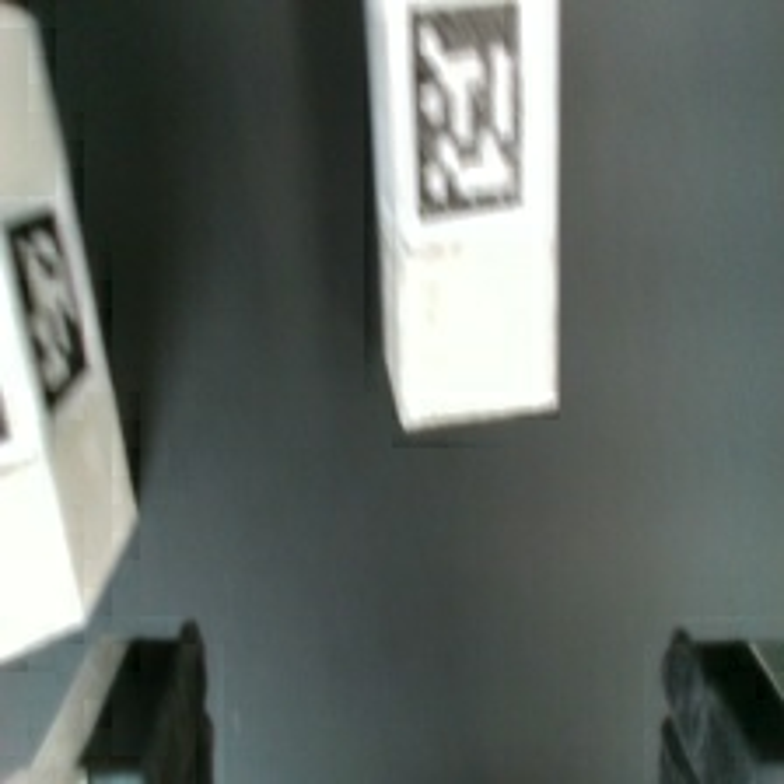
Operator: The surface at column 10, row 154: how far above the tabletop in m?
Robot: roughly 0.019 meters
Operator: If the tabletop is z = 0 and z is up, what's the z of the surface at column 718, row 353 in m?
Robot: roughly 0.000 meters
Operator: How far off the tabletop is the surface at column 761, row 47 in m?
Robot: roughly 0.000 meters
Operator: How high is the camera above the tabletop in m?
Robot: roughly 0.127 meters
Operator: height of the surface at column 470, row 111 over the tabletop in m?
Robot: roughly 0.030 meters
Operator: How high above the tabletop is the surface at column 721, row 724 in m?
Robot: roughly 0.069 meters
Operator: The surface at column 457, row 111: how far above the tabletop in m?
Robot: roughly 0.030 meters
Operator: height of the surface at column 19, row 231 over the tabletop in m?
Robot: roughly 0.022 meters
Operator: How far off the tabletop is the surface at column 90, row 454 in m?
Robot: roughly 0.015 meters
